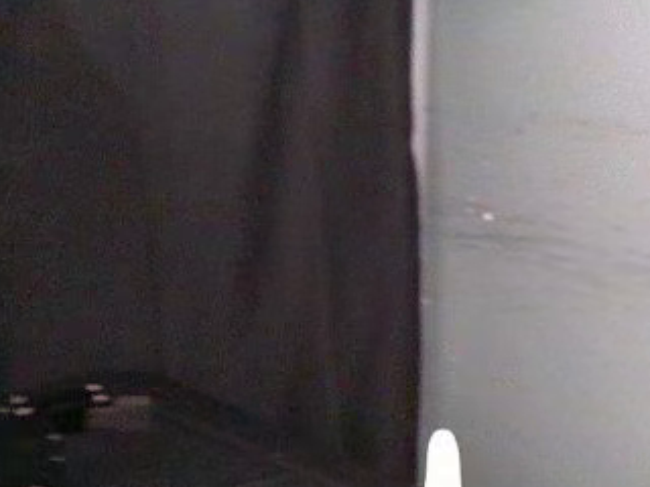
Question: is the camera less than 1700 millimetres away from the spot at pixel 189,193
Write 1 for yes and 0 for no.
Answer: 1

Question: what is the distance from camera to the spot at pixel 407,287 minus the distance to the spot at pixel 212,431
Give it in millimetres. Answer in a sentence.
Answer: Depth difference is 202 millimetres.

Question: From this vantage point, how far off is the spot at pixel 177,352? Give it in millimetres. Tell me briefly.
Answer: Around 933 millimetres.

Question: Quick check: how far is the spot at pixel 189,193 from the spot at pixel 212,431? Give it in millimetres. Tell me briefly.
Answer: Just about 283 millimetres.

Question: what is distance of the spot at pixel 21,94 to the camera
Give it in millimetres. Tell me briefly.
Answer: Depth: 807 millimetres.

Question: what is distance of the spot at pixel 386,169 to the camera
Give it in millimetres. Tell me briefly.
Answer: Depth: 934 millimetres.

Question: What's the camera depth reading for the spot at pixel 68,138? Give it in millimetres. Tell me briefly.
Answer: Somewhere near 839 millimetres.

